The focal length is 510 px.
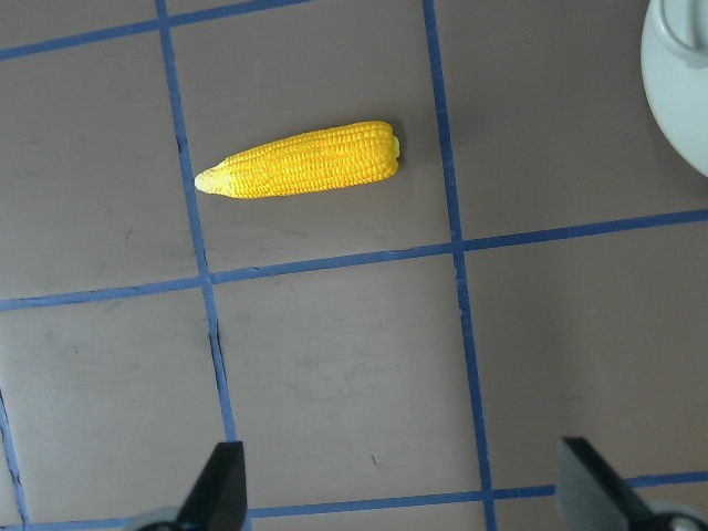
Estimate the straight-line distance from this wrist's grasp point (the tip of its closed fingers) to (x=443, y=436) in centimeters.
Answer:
34.7

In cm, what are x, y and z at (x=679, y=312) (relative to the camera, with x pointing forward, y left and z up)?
(45.1, -28.4, -4.2)

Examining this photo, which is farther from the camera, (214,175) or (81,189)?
(81,189)

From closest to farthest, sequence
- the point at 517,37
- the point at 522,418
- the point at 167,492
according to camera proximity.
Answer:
1. the point at 517,37
2. the point at 522,418
3. the point at 167,492

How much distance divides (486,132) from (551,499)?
13.63 inches

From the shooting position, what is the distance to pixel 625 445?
1.536ft

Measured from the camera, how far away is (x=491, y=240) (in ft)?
1.508

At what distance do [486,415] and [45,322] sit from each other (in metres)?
0.441

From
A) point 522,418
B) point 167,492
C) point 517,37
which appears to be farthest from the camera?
point 167,492

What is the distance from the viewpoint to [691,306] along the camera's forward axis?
44.9cm

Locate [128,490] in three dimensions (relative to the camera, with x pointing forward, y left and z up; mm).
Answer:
(523, 236, -232)

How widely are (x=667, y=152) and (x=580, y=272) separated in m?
0.125

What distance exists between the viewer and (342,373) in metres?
0.487

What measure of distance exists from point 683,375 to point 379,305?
0.912ft

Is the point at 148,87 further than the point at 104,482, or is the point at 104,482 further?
the point at 104,482

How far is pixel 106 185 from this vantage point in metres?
0.489

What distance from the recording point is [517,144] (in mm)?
449

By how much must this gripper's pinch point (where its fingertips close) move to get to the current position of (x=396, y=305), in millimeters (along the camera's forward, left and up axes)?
(314, -23, 20)

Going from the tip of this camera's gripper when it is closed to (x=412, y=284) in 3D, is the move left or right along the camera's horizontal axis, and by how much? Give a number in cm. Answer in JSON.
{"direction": "right", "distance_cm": 3.7}

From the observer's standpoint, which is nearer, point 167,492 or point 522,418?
point 522,418

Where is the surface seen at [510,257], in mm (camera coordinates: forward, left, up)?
(460, -136, 7)

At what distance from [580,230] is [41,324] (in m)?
0.525

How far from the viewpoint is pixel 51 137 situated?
19.26 inches

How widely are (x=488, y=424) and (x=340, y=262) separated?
0.205 meters

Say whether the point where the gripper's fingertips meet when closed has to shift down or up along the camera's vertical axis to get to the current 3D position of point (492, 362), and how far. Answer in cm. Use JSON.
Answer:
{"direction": "down", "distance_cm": 3.2}

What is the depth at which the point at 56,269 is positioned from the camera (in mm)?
503

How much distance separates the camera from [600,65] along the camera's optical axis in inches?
17.13
